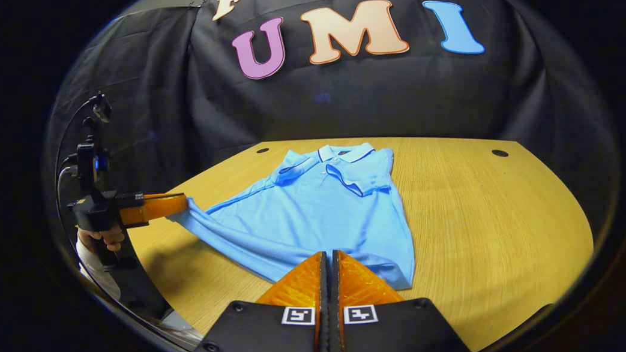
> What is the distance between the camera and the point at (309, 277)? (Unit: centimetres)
Maybe 10.6 centimetres.
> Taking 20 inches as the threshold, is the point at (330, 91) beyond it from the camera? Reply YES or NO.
YES.
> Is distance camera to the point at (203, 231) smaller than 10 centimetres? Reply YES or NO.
NO.
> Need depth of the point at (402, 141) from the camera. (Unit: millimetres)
It's roughly 581 millimetres from the lens.
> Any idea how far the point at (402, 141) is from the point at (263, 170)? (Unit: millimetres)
Somewhere around 452 millimetres.
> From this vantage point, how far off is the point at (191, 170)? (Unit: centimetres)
It's roughly 92.7 centimetres from the lens.
